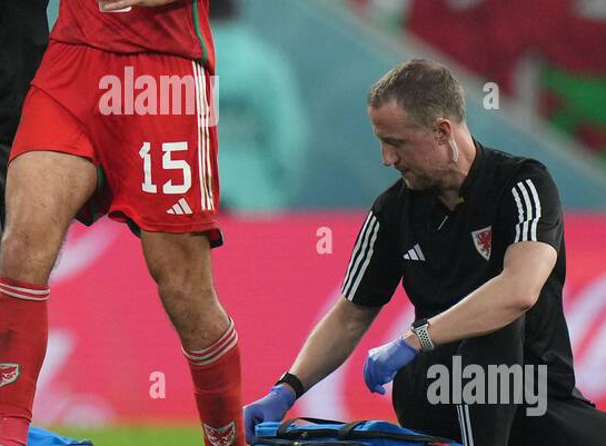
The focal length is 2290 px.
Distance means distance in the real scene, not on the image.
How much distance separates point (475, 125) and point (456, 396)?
6807 millimetres

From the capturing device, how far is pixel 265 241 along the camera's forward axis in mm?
12936

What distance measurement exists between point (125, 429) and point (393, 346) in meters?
5.48

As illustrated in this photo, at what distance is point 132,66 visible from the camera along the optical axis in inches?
286

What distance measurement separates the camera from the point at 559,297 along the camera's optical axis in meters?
7.94

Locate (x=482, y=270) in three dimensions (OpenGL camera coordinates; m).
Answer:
(0.60, -0.16, -7.75)

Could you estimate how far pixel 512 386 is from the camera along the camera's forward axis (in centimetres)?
774

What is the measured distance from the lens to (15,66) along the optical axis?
7.66 metres

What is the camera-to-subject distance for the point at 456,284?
7785 millimetres

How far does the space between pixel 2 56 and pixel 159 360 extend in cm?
543

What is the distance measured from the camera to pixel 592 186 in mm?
14573

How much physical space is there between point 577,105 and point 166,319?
3.25 meters

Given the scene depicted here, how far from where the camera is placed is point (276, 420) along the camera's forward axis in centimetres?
792

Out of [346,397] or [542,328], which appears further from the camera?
[346,397]

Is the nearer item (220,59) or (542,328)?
(542,328)

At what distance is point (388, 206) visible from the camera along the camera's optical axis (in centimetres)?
792

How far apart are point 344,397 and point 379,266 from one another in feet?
16.0

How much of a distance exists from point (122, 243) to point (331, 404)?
4.87 ft

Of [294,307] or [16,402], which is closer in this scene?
[16,402]

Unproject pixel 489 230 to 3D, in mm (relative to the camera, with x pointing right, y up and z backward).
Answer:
(624, -25, -7723)

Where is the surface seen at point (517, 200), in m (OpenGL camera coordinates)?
(0.71, 0.07, -7.67)
